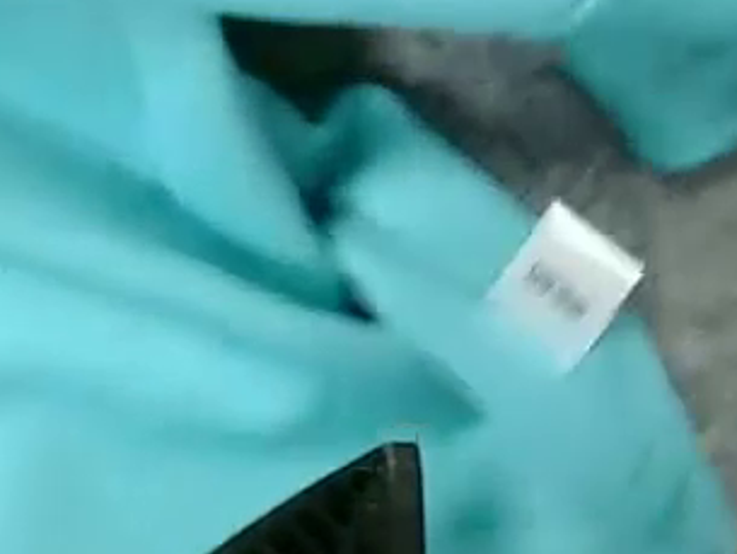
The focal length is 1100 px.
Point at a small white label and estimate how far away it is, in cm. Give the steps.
Location: (559, 291)
Opposite edges: (518, 253), (612, 324)
Span in pixels = √((612 - 518)² + (324 - 253)²) = 118 px
Physical span ≈ 1.7 cm
Distance = focal length · physical span / span in pixels = 1100 · 1.7 / 118 = 15.8 cm
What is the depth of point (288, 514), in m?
0.115
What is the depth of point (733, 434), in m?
0.176
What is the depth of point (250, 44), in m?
0.152
